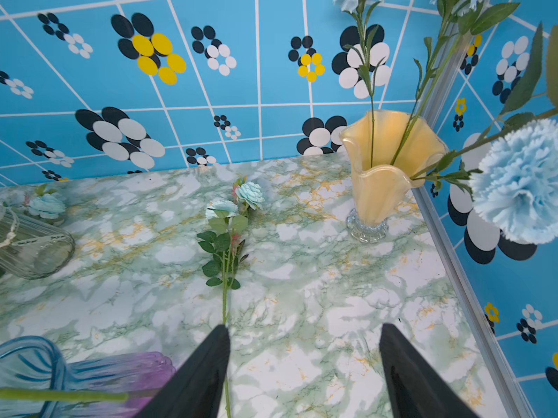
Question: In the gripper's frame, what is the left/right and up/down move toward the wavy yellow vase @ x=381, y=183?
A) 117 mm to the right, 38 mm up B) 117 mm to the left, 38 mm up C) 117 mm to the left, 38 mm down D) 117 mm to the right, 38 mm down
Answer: D

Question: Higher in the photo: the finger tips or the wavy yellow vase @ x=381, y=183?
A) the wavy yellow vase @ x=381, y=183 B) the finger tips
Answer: A

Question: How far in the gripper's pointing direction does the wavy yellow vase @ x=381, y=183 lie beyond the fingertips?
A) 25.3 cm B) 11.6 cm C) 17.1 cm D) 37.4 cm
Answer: A

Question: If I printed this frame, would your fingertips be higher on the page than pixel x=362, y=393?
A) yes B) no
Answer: A

